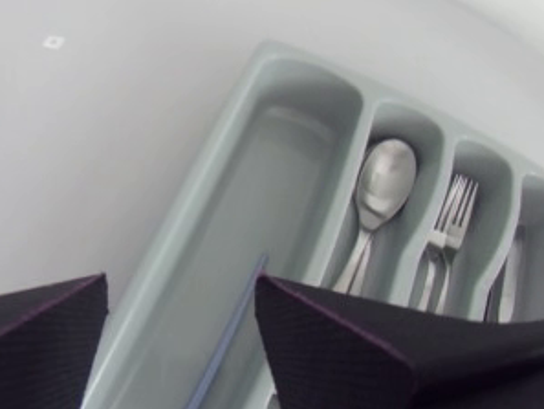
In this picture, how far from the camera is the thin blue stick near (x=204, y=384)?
0.235 m.
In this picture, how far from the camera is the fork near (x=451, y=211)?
0.304 m.
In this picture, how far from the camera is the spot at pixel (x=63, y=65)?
0.317 m.
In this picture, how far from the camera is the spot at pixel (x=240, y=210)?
0.288 m.
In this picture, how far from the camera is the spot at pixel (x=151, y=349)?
0.240 m.
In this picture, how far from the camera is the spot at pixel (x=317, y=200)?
0.289 m.
